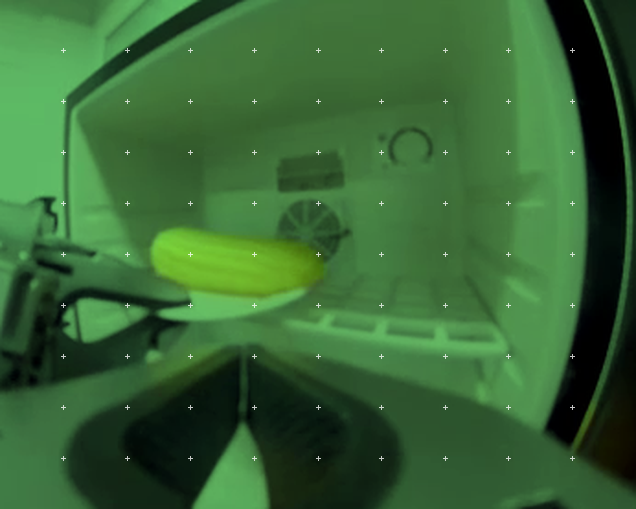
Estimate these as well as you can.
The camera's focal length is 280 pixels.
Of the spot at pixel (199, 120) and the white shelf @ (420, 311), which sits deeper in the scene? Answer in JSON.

{"value": "spot at pixel (199, 120)"}

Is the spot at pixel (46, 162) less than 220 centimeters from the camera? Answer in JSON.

{"value": true}

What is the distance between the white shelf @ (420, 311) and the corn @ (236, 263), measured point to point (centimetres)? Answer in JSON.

{"value_cm": 13.5}

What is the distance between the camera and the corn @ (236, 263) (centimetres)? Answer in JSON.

{"value_cm": 19.8}

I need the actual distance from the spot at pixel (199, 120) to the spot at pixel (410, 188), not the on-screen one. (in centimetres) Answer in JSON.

{"value_cm": 24.0}

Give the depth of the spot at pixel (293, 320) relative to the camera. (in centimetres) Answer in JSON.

{"value_cm": 18.3}

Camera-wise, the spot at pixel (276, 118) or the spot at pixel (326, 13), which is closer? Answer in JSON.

{"value": "spot at pixel (326, 13)"}

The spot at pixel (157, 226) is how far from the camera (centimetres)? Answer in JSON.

{"value_cm": 30.3}

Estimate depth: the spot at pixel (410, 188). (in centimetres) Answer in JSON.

{"value_cm": 29.2}

